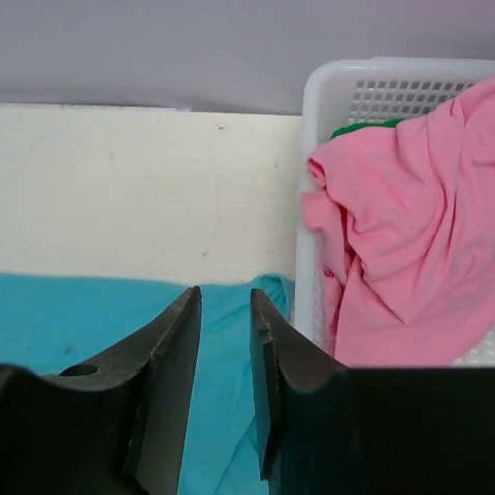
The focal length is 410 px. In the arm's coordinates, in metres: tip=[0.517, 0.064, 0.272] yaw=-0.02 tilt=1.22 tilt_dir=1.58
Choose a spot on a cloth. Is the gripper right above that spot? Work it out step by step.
Cloth: at (428, 211)
Going straight down, the gripper lands at: (250, 356)
Gap right in the picture ≈ 0.150 m
Gap up in the picture ≈ 0.109 m
Picture right, in the arm's axes = (cos(yaw), sin(yaw)) = (cos(-0.02), sin(-0.02)) = (1.000, -0.020)
Picture up, in the arm's axes = (-sin(yaw), cos(yaw)) = (0.020, 1.000)
Move = gap right × picture right + gap up × picture up = 0.150 × (1.000, -0.020) + 0.109 × (0.020, 1.000) = (0.152, 0.106) m
New position = tip + move = (0.517, 0.064) + (0.152, 0.106) = (0.669, 0.170) m
Length of the move = √(0.152² + 0.106²) = 0.185 m
Lined up (within 0.02 m)? 0.185 ≥ 0.02, so no
